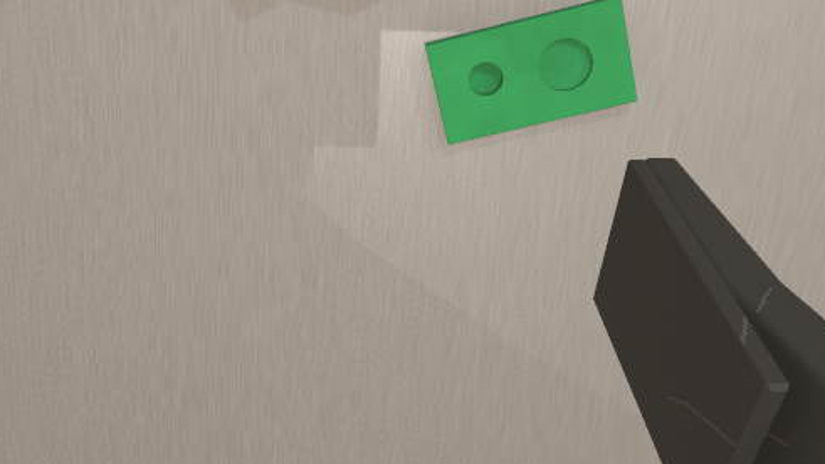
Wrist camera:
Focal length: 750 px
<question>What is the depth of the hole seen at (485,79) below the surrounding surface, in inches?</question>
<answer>0.3 inches.</answer>
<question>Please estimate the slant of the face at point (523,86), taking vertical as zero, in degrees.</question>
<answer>90 deg.</answer>
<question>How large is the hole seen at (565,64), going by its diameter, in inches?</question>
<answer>1.0 inches.</answer>
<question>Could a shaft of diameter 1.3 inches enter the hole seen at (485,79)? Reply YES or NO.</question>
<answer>NO.</answer>
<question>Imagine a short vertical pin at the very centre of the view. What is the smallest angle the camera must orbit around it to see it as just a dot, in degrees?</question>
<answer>23 deg.</answer>
